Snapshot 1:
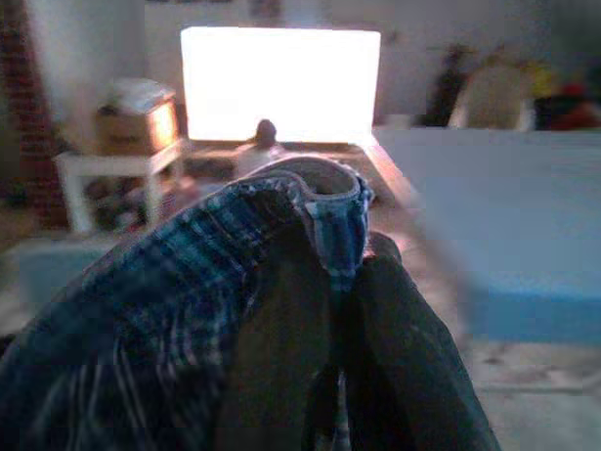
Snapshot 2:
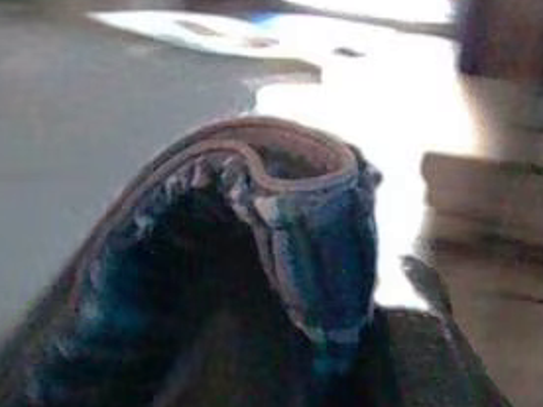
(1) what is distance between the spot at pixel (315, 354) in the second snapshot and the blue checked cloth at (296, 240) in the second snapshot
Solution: 10 millimeters.
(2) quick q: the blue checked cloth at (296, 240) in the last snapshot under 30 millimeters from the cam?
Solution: No.
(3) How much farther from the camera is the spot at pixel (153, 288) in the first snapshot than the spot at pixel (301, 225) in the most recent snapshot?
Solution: 31 millimeters.
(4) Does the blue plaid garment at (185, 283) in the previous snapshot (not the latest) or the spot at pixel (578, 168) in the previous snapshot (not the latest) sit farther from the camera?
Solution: The spot at pixel (578, 168) in the previous snapshot (not the latest).
